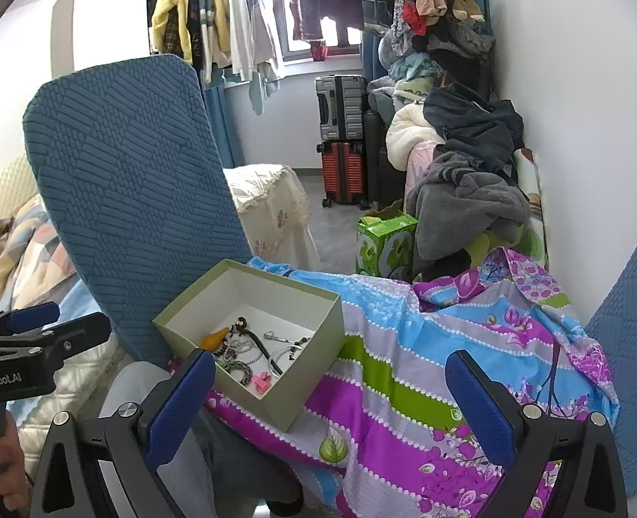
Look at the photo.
[request] Give me the depth of the spot at (121, 353).
1. 158 millimeters 2. 335 millimeters 3. 488 millimeters 4. 230 millimeters
[reply] 2
[request] How far away does the spot at (285, 116) sit from the point where this was shot?
1. 374 millimeters 2. 2088 millimeters 3. 663 millimeters 4. 1177 millimeters
[reply] 2
[request] Which is further into the scene, the spot at (496, 174) or the spot at (321, 51)?
1. the spot at (321, 51) 2. the spot at (496, 174)
[reply] 1
[request] Work out how far the spot at (361, 447) is from the camera's viewpoint.
1. 113 millimeters 2. 175 millimeters 3. 72 millimeters 4. 272 millimeters
[reply] 4
[request] Need depth of the spot at (446, 480) from the camera.
1. 225 millimeters 2. 127 millimeters 3. 398 millimeters
[reply] 1
